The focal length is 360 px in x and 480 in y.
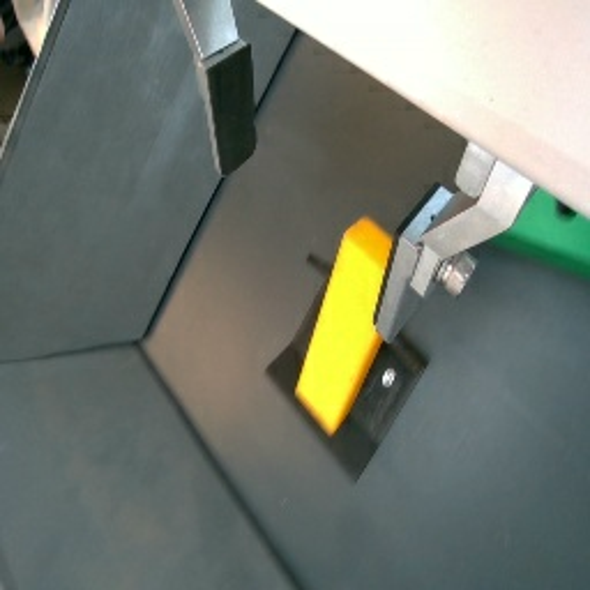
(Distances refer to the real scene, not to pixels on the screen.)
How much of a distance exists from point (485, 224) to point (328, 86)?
0.348 metres

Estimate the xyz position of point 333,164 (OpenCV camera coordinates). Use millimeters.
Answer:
(49, -107, 394)

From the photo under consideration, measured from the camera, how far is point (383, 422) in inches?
13.76

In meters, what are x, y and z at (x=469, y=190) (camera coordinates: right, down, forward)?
(0.049, -0.021, 0.097)

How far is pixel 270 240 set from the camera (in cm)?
41.9

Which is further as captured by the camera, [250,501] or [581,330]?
[250,501]

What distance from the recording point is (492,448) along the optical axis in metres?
0.317

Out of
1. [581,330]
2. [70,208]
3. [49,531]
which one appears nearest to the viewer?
[581,330]

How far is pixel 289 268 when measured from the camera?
40.8 cm

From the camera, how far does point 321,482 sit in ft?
1.239

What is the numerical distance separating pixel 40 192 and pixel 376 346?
1.303 ft

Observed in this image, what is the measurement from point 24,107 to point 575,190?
0.490 metres

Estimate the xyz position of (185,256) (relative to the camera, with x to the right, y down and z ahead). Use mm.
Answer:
(-134, -37, 467)

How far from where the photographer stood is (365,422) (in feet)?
1.170

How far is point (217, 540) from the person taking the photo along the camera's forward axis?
38.5cm

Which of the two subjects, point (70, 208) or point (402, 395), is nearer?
point (402, 395)

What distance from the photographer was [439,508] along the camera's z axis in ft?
1.086

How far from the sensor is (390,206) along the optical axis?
1.202 ft

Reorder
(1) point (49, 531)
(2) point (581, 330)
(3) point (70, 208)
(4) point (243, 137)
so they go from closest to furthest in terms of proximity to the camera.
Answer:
(4) point (243, 137) < (2) point (581, 330) < (1) point (49, 531) < (3) point (70, 208)

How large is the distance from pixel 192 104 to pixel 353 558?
40.9 cm

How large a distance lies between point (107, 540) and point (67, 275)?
238mm

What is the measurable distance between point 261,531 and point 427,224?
1.212ft

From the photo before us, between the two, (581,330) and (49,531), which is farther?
(49,531)
